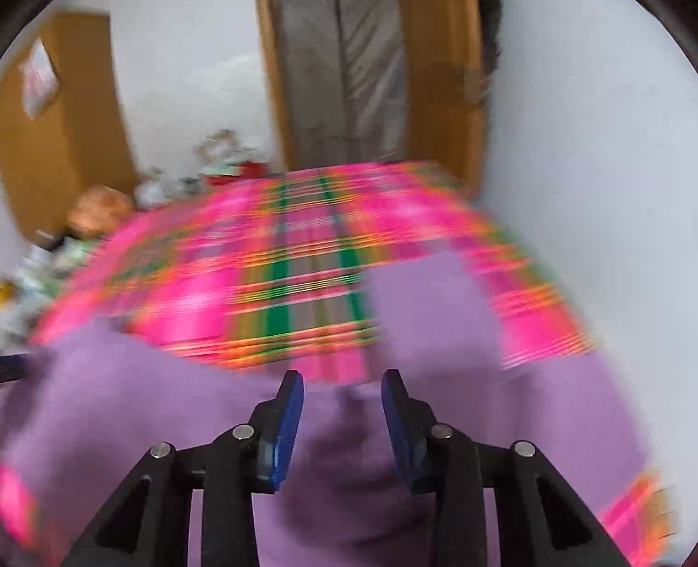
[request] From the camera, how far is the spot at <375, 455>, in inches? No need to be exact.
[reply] 5 inches
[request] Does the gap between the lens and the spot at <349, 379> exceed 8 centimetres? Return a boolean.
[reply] true
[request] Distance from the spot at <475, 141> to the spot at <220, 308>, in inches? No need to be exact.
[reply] 37 inches
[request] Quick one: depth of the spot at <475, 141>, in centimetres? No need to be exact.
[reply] 81 centimetres
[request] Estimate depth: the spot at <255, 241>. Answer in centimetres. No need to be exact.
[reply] 35 centimetres
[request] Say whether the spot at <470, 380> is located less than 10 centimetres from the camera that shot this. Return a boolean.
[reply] false
